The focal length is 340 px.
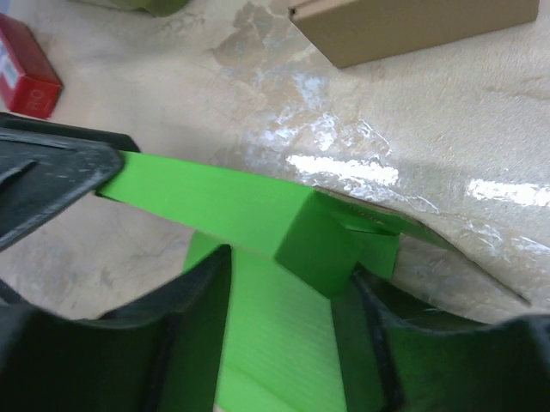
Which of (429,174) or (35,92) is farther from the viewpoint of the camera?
(35,92)

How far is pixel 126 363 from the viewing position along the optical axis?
5.3cm

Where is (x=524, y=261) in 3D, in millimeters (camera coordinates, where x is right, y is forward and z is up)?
(98, 135, -20)

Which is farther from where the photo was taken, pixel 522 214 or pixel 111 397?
pixel 522 214

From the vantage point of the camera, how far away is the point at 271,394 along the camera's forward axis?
0.614ft

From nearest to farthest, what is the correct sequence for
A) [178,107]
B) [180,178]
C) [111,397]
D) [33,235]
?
[111,397], [180,178], [178,107], [33,235]

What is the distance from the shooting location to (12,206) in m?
0.15

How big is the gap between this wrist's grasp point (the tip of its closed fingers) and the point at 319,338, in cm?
6.0

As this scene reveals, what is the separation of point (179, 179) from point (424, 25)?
124 millimetres

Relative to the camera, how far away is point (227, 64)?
0.24 metres

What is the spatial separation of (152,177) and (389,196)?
0.11m

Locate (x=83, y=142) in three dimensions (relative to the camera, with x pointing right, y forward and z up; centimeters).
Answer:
(-8.8, 14.9, 3.1)

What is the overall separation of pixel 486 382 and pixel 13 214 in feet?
0.60

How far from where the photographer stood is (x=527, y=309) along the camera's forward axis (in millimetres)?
133

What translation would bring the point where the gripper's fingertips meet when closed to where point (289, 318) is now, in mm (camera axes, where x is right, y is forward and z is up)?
(5, 38, -42)

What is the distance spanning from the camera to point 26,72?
35.3 cm

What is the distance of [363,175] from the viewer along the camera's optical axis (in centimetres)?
17.6

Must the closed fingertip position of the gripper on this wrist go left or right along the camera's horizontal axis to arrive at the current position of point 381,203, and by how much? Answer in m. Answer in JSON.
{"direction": "right", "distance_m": 0.052}

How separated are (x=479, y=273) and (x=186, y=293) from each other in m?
0.12

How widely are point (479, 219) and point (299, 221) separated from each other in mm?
95

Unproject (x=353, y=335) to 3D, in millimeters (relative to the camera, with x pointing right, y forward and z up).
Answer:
(20, 96, -35)

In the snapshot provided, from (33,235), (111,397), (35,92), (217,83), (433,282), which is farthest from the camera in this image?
(33,235)

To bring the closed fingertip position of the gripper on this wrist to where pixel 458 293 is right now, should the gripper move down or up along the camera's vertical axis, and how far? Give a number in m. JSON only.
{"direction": "down", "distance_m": 0.018}

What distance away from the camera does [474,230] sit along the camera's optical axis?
146 mm

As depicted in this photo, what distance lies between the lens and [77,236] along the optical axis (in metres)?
0.33

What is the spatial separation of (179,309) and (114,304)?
9.67 inches

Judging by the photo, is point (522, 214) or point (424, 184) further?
point (424, 184)
